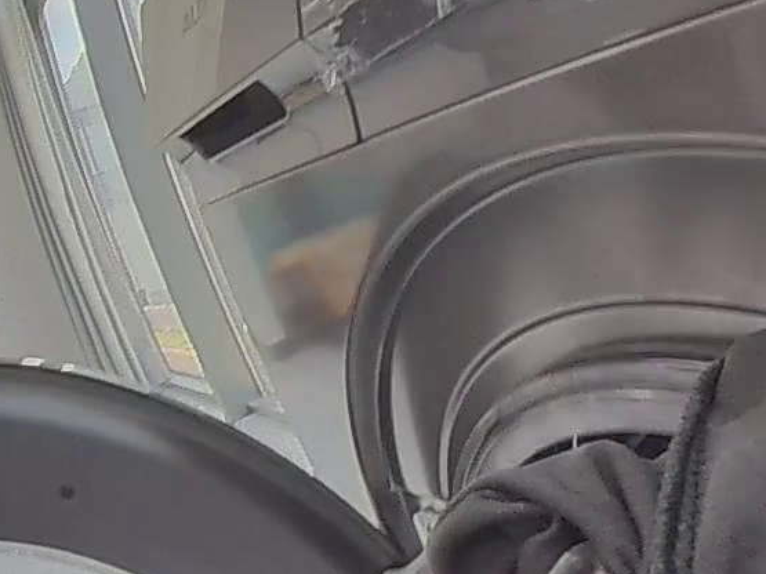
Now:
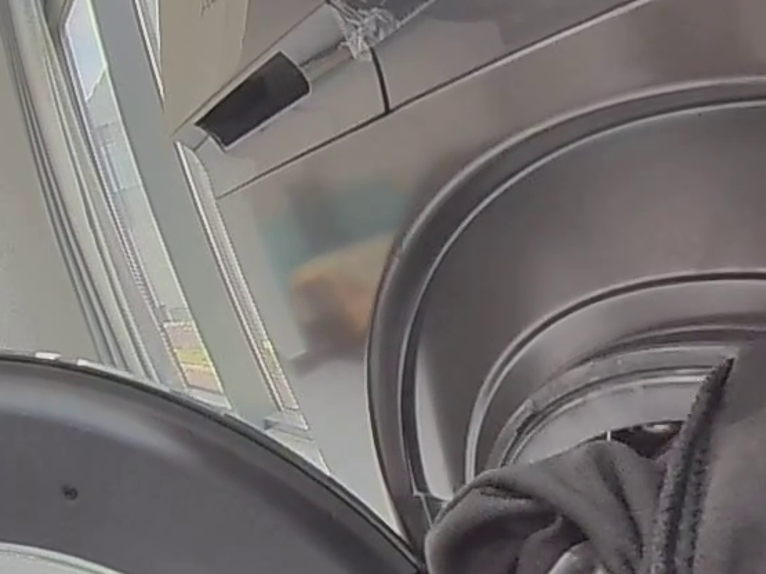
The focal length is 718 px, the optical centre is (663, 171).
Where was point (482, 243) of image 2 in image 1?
[451, 262]
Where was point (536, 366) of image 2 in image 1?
[503, 374]
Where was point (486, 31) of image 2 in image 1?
[450, 71]
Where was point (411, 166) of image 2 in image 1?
[384, 191]
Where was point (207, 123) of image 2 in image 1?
[190, 136]
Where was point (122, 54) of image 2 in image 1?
[100, 39]
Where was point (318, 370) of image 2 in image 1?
[296, 356]
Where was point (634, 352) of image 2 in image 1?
[591, 367]
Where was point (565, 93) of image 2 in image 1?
[522, 135]
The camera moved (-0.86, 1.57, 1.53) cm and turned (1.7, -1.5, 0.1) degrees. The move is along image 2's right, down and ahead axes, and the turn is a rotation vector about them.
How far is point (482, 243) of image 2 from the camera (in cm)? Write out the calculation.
Match in image 1: (451, 262)
Lens distortion: small
With the camera's turn undone = (451, 262) rotated by (-1.7, 1.5, -0.1) degrees = (471, 283)
Disparity in y = 283 - 243 = 40 px
Pixels from centre = 283 - 171 = 112 px
Depth = (focal length * move down - pixels from centre * move ahead) / disparity = (718 * 1.57 - 112 * 1.53) / 40 = (1127.26 - 171.36) / 40 = 955.9 / 40 = 23.9 cm
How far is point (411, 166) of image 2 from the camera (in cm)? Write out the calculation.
Match in image 1: (384, 191)
Lens distortion: too large to triangulate
Depth by eye ≈ 22.6 cm
